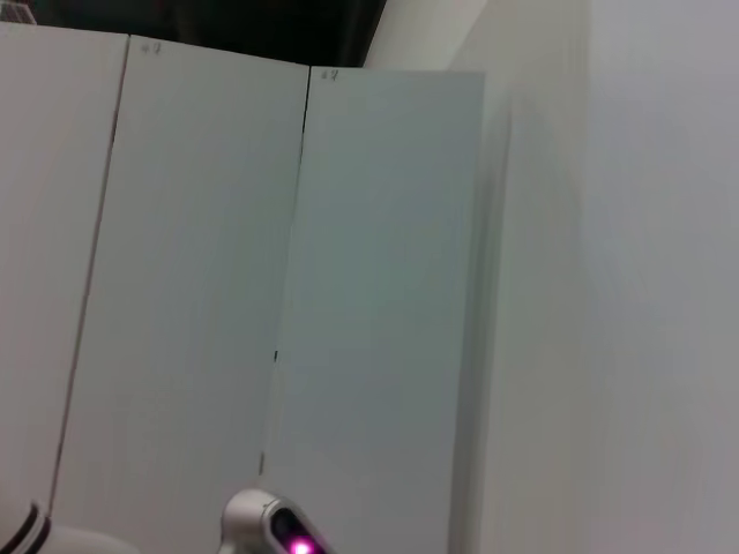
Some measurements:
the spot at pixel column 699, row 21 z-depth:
74.7 cm
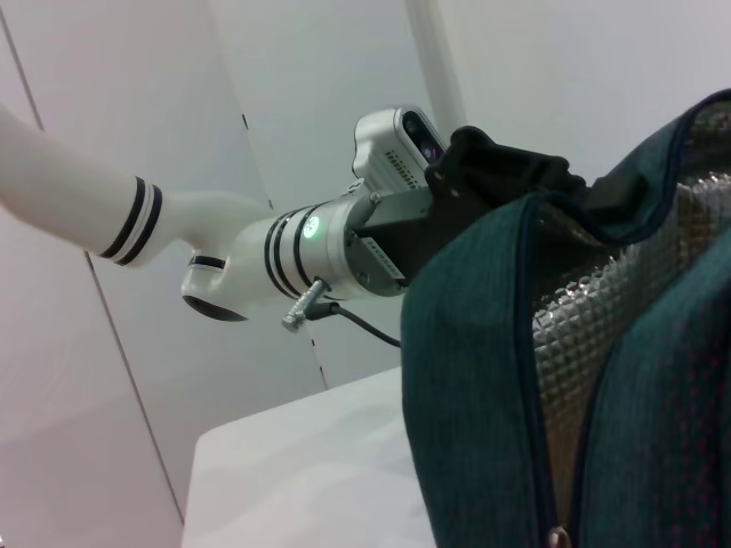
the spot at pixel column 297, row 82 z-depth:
141.2 cm
